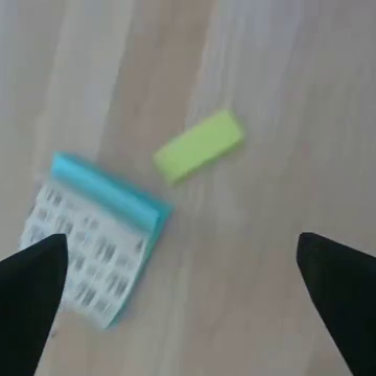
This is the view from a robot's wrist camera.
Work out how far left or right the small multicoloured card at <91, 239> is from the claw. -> 4.6cm left
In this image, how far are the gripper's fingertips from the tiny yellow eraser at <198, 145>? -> roughly 8.4cm
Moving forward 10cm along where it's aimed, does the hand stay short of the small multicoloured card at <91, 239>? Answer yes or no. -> no
